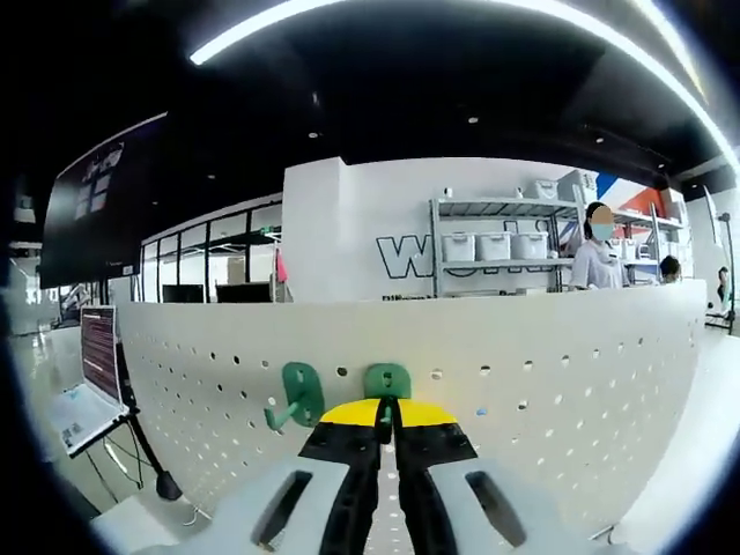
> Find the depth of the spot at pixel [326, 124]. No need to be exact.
206 centimeters or so.
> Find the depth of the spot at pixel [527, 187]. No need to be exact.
214 centimeters or so.
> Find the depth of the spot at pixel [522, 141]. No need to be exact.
212 centimeters or so.
